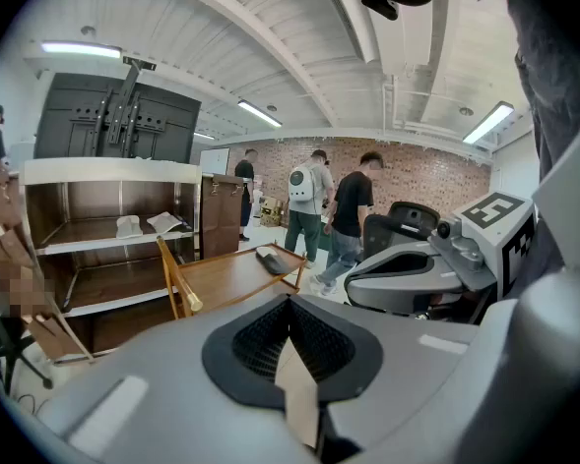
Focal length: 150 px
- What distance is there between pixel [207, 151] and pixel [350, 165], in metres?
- ~3.515 metres
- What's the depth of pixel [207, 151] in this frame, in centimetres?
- ~317.3 centimetres
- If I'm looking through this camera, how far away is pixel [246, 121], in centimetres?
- ~378.3 centimetres
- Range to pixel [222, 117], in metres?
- ~3.600 metres
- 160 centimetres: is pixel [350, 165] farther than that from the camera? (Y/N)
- Y
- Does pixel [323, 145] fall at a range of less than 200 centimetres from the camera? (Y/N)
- N
